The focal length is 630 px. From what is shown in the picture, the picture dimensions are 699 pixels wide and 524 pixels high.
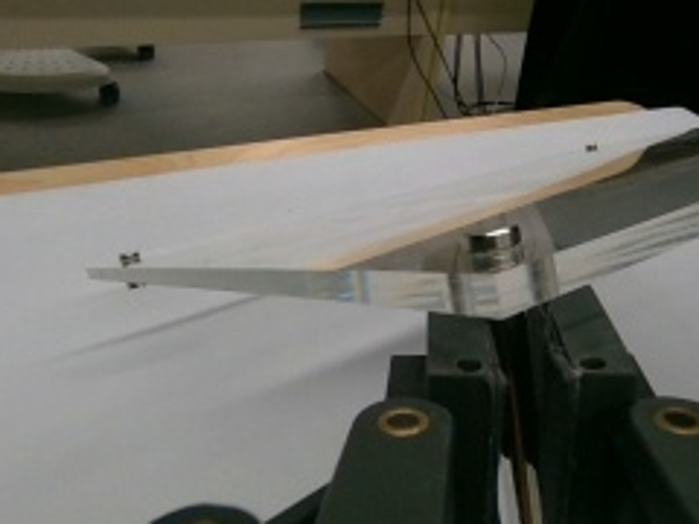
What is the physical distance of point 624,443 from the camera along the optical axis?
0.223ft

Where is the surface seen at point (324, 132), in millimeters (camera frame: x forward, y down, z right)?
(1730, -347, -60)

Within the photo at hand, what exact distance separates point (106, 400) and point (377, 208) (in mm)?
199

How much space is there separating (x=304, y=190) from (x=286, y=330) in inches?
5.04

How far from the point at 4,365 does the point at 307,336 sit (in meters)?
0.125

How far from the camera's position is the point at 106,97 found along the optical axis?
1.724m

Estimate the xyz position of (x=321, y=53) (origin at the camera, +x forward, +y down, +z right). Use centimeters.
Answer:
(218.4, -70.2, -8.6)

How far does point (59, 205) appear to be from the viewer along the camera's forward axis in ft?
1.227

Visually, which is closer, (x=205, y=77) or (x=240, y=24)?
(x=240, y=24)

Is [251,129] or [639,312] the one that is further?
[251,129]

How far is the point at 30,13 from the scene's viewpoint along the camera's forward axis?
120.9cm

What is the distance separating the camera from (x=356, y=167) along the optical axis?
0.443 metres

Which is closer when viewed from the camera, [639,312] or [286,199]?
[639,312]

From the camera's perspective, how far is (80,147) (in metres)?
1.542

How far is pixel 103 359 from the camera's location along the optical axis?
28.6cm

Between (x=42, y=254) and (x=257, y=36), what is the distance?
3.877ft

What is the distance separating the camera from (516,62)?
1.878 metres
